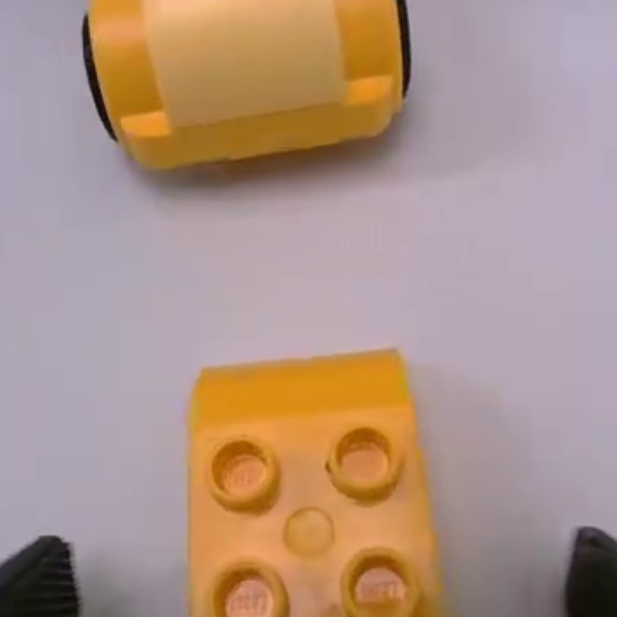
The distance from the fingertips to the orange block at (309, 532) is 0.012 m.
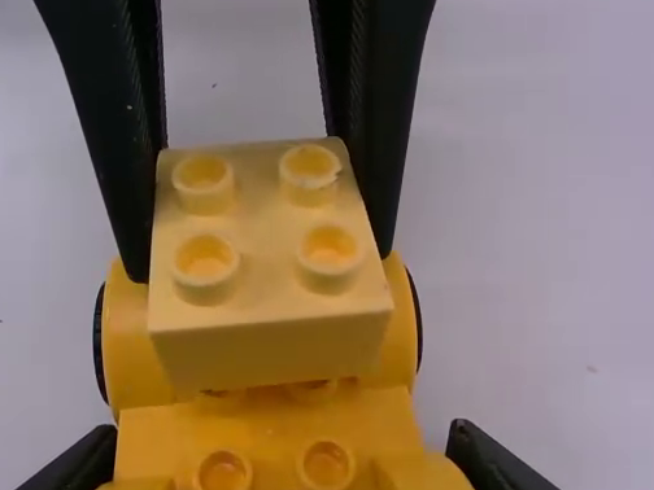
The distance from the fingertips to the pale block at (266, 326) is 0.037 m.
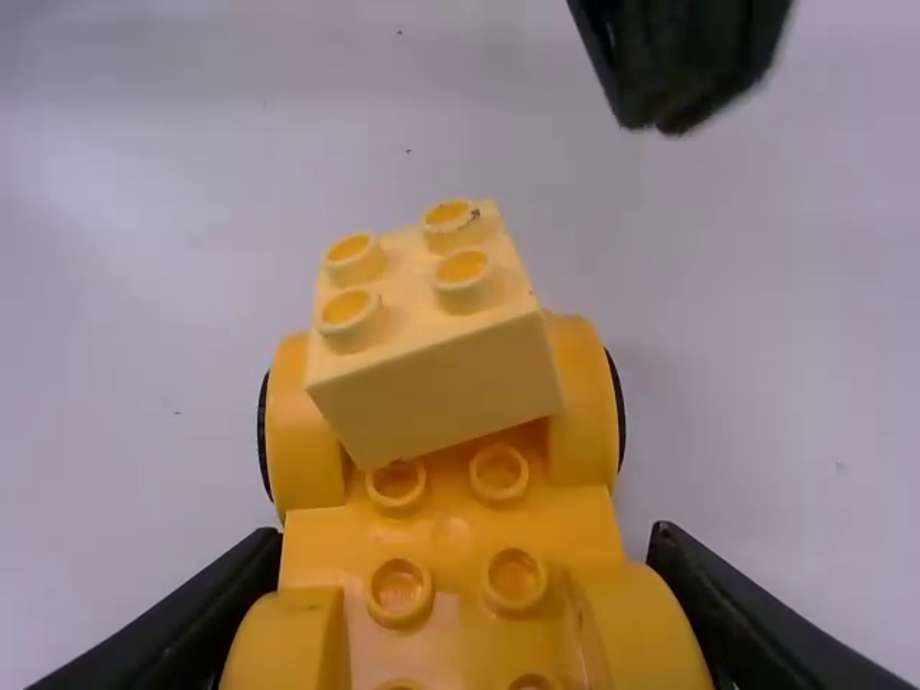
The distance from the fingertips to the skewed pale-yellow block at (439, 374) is 0.037 m.
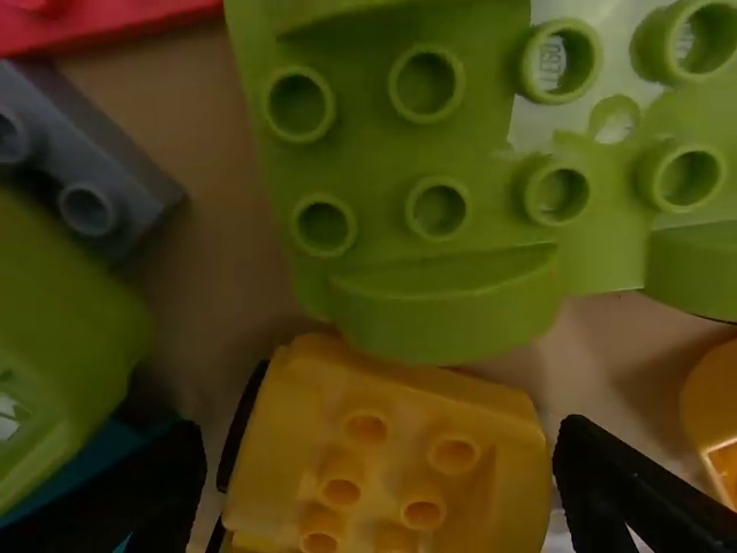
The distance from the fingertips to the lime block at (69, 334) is 0.061 m.
